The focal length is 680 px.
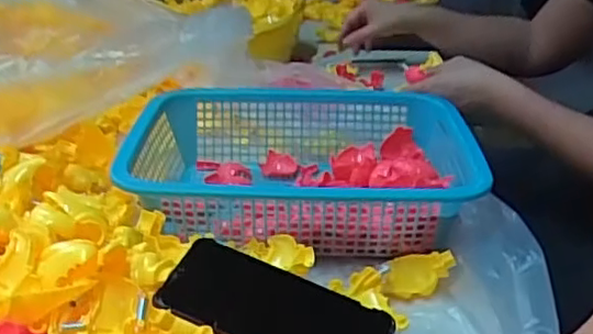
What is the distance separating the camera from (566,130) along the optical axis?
32.52 inches

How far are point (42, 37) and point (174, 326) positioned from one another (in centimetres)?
55.0

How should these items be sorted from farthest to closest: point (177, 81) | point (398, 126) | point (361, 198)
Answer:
point (177, 81), point (398, 126), point (361, 198)

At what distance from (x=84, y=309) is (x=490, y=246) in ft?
1.09

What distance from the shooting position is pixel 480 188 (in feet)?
1.96

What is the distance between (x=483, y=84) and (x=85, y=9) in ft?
1.79

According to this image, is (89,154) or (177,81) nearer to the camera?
(89,154)

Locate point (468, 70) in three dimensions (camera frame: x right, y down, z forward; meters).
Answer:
(0.218, -0.122, 0.858)

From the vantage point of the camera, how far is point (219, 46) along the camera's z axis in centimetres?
87.0

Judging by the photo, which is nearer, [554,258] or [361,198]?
[361,198]

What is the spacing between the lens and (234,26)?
2.819 ft

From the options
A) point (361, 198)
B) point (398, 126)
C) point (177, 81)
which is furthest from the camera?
point (177, 81)

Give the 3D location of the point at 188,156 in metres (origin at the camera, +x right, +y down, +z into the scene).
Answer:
(-0.127, -0.012, 0.794)

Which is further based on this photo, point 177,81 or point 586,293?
point 177,81

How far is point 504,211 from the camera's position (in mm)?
637

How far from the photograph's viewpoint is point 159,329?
446mm

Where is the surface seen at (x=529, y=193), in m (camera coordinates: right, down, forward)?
(0.301, 0.035, 0.875)

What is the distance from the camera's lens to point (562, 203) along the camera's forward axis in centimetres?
86.3

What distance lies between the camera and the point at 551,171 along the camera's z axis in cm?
86.9

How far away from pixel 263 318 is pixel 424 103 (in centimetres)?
37.6

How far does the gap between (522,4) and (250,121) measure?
1.85m

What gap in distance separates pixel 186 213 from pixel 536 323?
31.1cm

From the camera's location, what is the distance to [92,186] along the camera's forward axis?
30.25 inches
